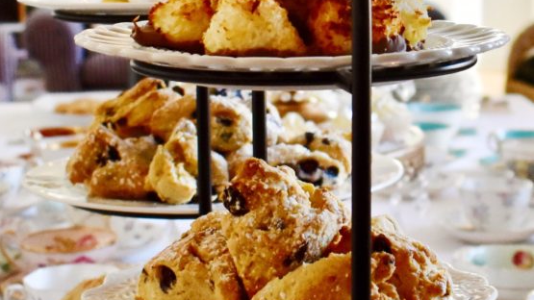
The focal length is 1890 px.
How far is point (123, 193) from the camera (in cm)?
125.2
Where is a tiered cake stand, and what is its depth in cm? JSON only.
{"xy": [361, 257], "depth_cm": 86.5}
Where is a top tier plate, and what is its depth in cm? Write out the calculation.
Location: (275, 71)
Opposite edges: (82, 46), (505, 40)
Size in the image = √((505 - 82)² + (46 - 40)²) = 423 px
Physical size ≈ 19.6 cm
Distance from the camera = focal length · physical size / size in the image = 1890 · 19.6 / 423 = 87.6 cm
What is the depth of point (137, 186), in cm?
125.3
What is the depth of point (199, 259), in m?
0.972
